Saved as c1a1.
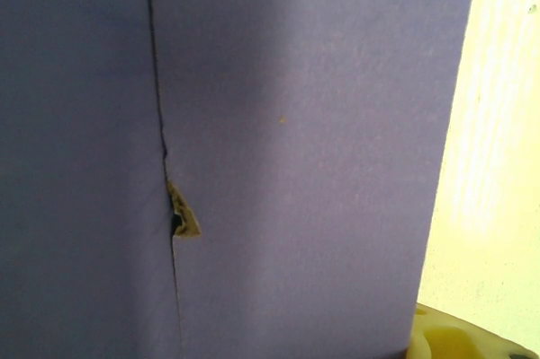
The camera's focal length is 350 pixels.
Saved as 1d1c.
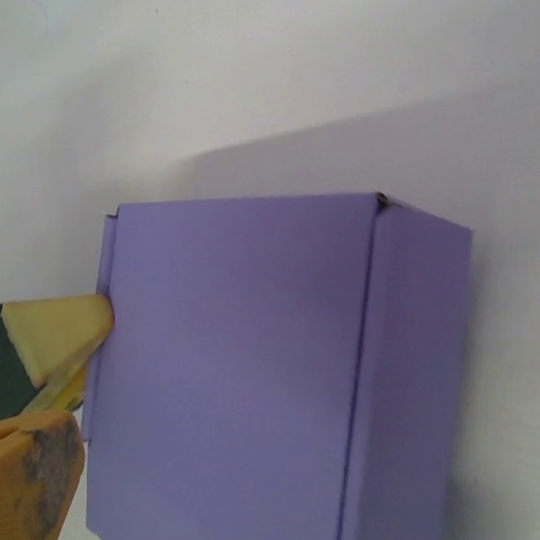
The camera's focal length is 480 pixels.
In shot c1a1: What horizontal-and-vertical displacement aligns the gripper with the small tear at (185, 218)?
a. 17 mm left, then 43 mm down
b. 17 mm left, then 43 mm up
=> b
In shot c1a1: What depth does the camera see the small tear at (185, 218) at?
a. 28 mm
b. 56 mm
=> b
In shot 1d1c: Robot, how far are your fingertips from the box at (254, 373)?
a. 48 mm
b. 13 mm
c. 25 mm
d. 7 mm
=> a
